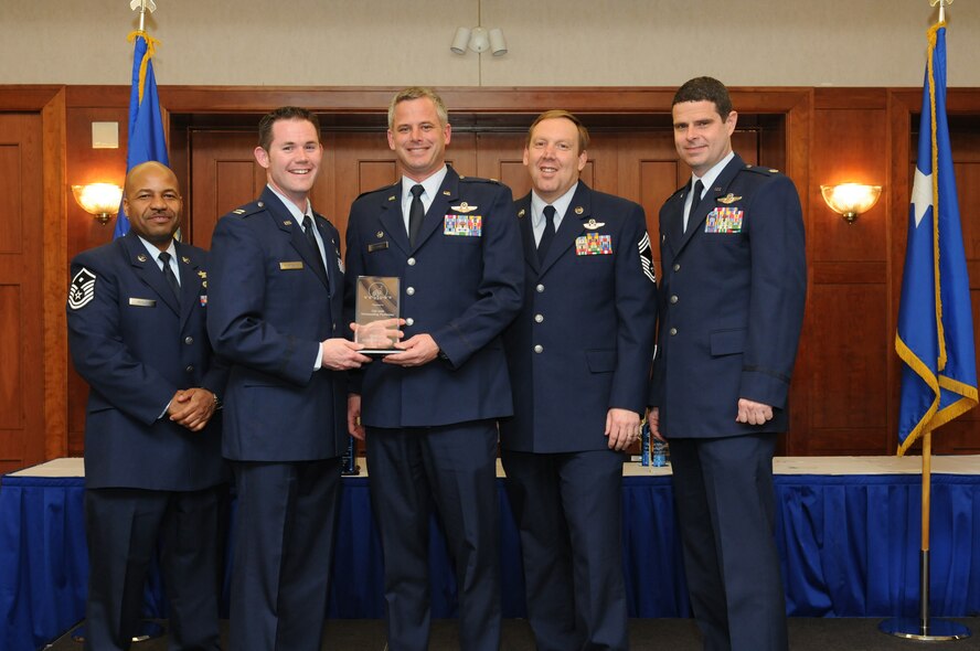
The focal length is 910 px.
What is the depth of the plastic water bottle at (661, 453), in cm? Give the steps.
Opposite edges: (658, 440), (660, 467)
True span ≈ 10.9 cm
Span in pixels = √((660 − 658)² + (467 − 440)²) = 27 px
Depth = focal length × true span ÷ span in pixels = 910 × 10.9 ÷ 27 = 367.4 cm
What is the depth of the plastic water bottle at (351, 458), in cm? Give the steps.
Opposite edges: (349, 435), (351, 475)
True span ≈ 15.2 cm
Span in pixels = √((351 − 349)² + (475 − 435)²) = 40 px
Depth = focal length × true span ÷ span in pixels = 910 × 15.2 ÷ 40 = 345.8 cm
